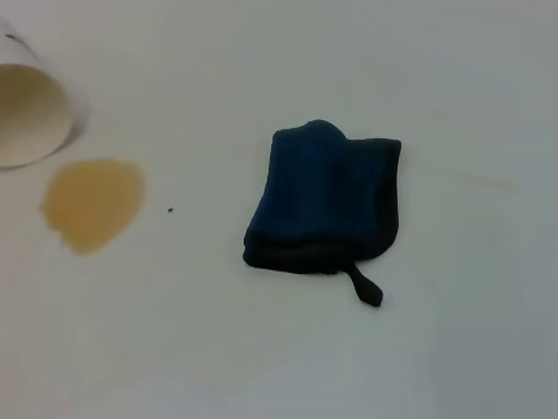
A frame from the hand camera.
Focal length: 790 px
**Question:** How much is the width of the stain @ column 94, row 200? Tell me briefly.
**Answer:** I'd estimate 7.9cm.

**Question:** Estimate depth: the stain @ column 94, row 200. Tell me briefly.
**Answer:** I'd say 60.7cm.

